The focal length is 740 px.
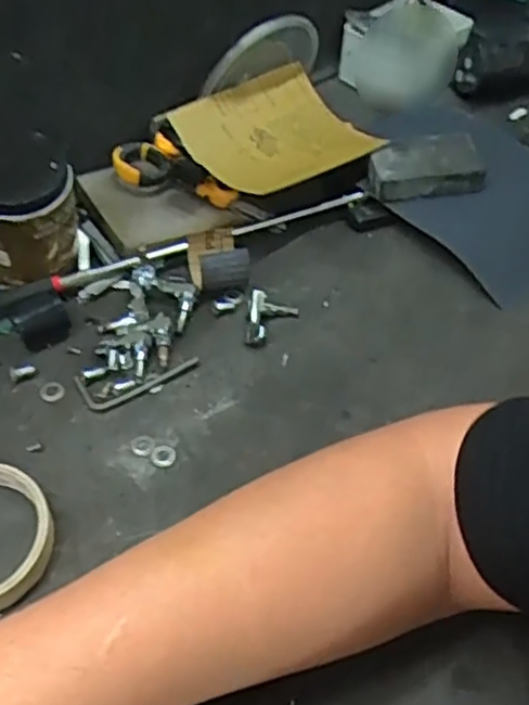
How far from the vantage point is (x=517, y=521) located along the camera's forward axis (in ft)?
1.03

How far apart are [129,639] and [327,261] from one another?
1.135ft

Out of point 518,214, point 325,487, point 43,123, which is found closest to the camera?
point 325,487

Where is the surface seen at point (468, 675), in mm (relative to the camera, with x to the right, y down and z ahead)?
(104, 164, 378)

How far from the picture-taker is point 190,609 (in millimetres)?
297

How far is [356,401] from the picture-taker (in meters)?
0.48

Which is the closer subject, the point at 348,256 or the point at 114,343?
the point at 114,343

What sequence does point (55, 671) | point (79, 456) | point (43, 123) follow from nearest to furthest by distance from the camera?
point (55, 671)
point (79, 456)
point (43, 123)

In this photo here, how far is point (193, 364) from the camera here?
493 millimetres

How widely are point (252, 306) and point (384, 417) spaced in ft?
0.39

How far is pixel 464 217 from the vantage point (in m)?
0.57

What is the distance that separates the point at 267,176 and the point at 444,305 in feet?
0.54

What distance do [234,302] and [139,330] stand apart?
73 millimetres

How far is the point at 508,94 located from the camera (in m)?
0.69

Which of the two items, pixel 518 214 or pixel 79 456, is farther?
pixel 518 214

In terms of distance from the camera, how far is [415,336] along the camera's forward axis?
52.4cm

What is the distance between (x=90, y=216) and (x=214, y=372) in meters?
0.17

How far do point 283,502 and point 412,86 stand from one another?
1.768 ft

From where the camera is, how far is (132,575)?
0.31 meters

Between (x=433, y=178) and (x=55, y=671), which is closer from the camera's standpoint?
(x=55, y=671)

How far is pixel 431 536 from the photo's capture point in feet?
1.09

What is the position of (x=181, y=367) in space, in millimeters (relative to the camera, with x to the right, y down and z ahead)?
(-56, 10, 491)

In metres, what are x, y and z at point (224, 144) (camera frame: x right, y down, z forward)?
(-0.031, -0.159, 0.567)
